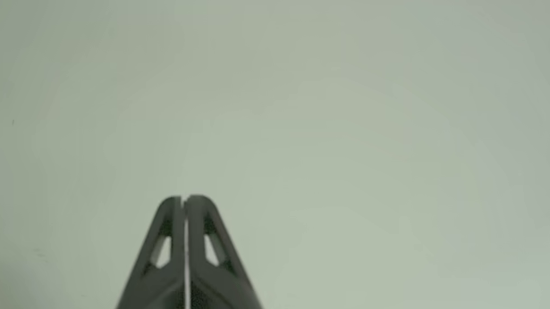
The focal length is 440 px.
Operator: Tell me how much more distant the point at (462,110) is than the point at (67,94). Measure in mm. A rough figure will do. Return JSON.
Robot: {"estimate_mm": 126}
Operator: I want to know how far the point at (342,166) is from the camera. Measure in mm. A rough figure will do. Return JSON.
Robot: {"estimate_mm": 791}
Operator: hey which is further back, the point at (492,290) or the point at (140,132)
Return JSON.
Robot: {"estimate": "point at (492,290)"}
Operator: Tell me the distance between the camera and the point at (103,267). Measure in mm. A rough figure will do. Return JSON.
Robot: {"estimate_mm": 807}
